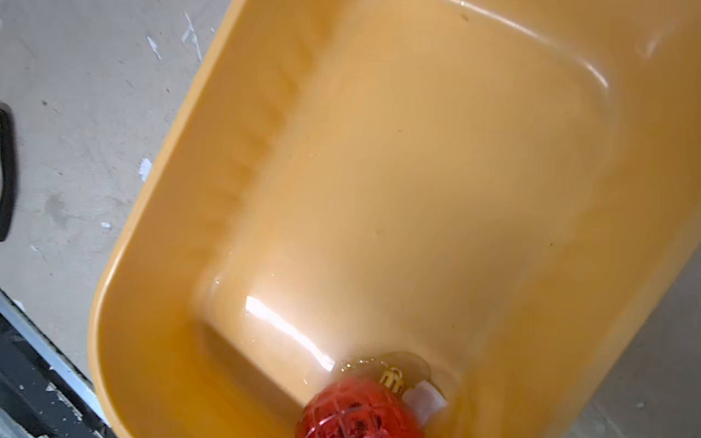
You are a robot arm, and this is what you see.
3D distance between the spot at column 60, row 27 and the spot at column 409, row 322 = 0.285 m
depth at the spot at column 539, row 168 = 0.179 m
the spot at column 409, row 322 depth (from camera) = 0.181 m
depth to the spot at column 154, row 245 = 0.154 m
